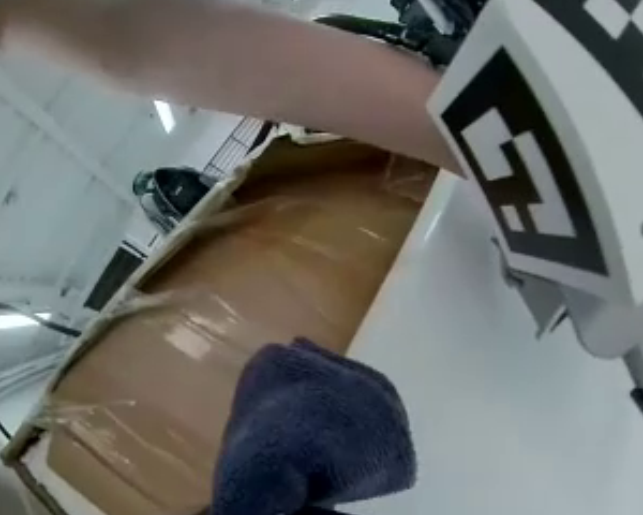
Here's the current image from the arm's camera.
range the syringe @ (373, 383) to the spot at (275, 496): not in view
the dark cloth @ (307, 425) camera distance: 7.8 cm
